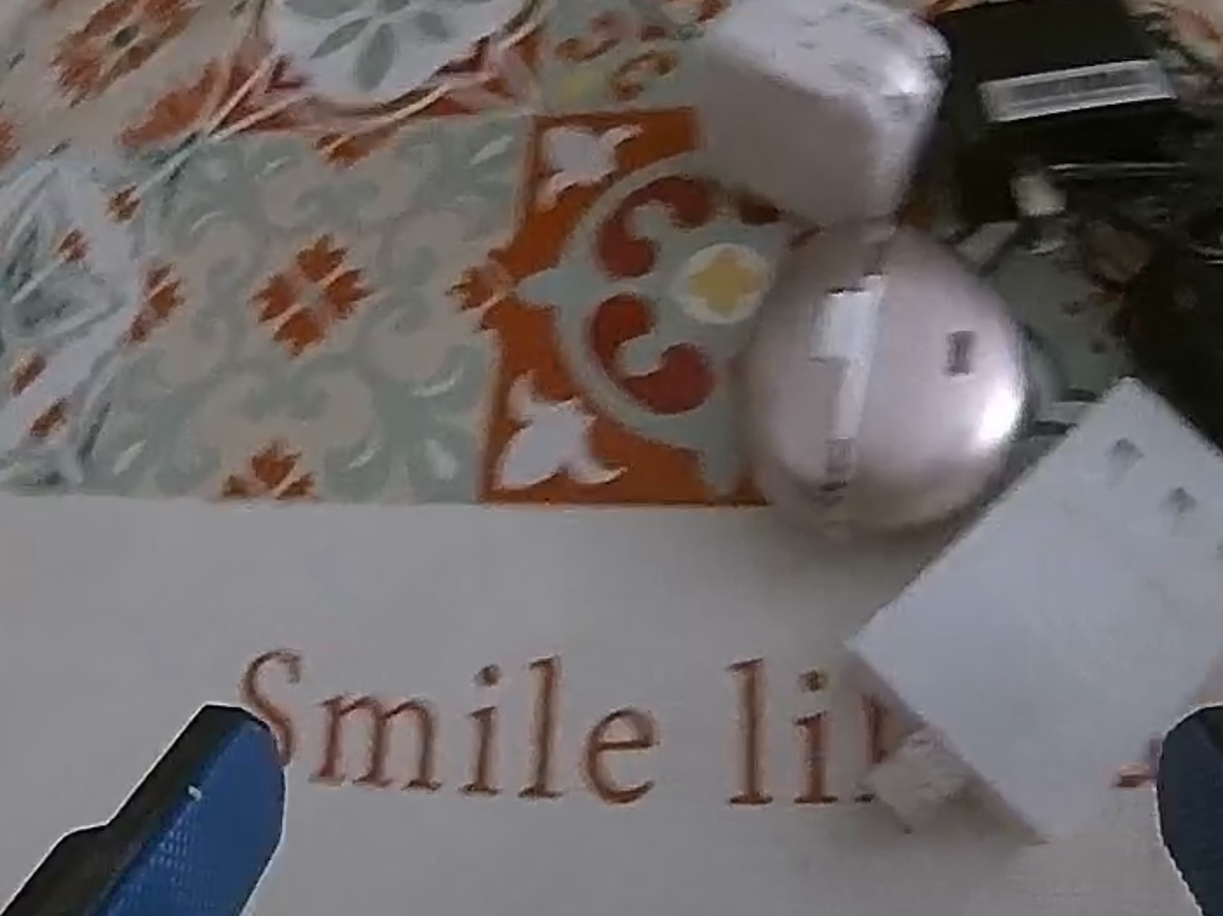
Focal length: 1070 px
1. If pixel rows were numbered from the bottom of the photo upward, which of the white plug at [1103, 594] or the silver mouse would sit on a lower-numbered row?
A: the white plug B: the silver mouse
A
2. If the image were rotated 90 degrees clockwise, would the silver mouse be above or below the white plug?
A: below B: above
B
3. A vertical line sweeps across the photo from left to right. Which does it reach last, the white plug or the silver mouse?
A: the silver mouse B: the white plug
B
4. In a Cartesian frame with y pointing up over the image, would subtracting the y of the white plug from the y of the silver mouse give a negative or positive number?
A: positive B: negative
A
